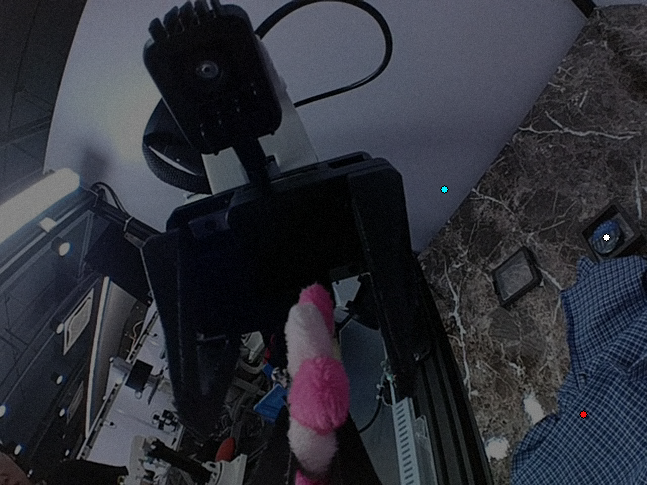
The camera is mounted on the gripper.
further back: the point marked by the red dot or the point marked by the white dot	the point marked by the white dot
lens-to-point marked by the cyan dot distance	0.697 m
